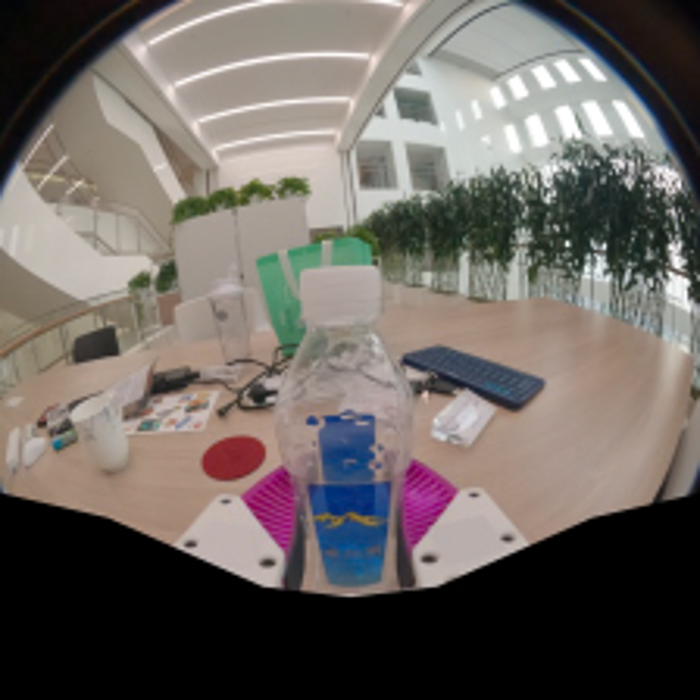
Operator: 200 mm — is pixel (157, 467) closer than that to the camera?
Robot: No.
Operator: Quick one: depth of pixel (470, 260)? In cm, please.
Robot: Roughly 290.2 cm from the viewpoint.
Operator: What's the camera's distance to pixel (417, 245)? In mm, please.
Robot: Somewhere near 3840 mm.
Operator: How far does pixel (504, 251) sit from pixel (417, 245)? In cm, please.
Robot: Just about 167.2 cm.
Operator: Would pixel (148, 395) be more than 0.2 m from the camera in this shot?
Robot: Yes.
